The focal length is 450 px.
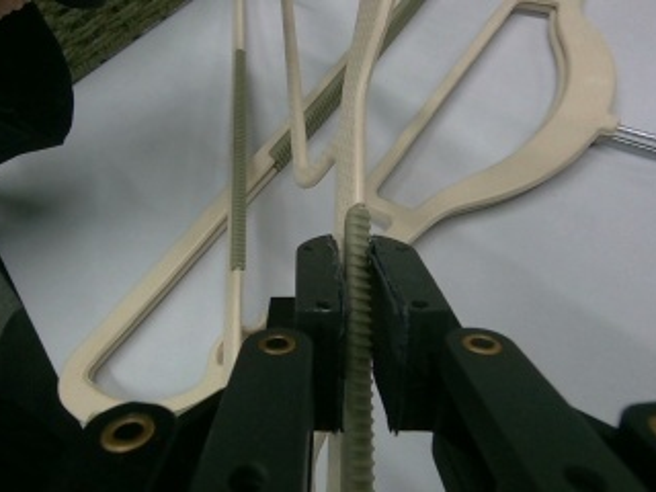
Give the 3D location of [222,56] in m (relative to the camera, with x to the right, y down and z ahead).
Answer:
(-0.067, -0.120, 0.279)

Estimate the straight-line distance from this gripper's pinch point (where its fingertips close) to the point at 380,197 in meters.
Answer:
0.09

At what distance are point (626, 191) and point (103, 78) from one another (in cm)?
30.8

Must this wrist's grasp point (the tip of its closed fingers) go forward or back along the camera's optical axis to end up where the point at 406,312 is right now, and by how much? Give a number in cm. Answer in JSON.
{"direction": "back", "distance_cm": 3.8}

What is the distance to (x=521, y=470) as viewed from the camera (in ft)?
0.16

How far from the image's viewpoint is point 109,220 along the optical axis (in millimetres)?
226

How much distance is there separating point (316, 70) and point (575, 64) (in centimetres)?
12.8

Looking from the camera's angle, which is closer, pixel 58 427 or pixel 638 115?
pixel 638 115

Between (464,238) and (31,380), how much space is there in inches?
11.33

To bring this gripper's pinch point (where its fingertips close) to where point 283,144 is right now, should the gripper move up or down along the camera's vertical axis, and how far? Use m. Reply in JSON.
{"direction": "up", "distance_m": 0.057}

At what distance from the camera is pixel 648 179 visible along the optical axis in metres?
0.17

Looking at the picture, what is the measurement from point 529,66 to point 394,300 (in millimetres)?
186

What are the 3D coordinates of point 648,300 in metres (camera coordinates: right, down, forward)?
(0.106, 0.018, 0.150)

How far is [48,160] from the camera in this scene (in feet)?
0.86

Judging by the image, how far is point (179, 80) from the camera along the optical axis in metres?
0.28

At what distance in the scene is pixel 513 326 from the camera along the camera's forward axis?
0.508 ft

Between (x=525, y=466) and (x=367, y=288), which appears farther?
(x=367, y=288)

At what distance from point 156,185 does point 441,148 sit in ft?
0.47

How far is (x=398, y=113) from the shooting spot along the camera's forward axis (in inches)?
8.62

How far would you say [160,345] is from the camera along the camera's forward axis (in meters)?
0.18

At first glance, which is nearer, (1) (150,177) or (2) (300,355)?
(2) (300,355)

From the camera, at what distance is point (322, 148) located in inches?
8.60

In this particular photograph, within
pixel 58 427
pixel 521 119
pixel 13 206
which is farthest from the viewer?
pixel 58 427

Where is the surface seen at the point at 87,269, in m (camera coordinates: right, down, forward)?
(-0.117, 0.011, 0.212)

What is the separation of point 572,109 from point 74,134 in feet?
0.90

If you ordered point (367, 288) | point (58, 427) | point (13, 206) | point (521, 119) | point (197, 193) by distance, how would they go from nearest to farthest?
1. point (367, 288)
2. point (521, 119)
3. point (197, 193)
4. point (13, 206)
5. point (58, 427)

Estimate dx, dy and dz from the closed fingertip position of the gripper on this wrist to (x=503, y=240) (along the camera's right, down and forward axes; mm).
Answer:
(62, -8, 60)
